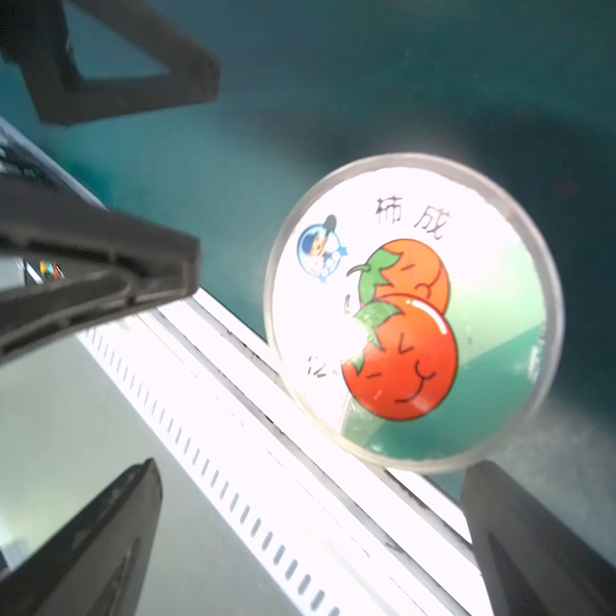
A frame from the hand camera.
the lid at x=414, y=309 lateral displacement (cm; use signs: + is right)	+3.1
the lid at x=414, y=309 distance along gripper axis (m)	0.024
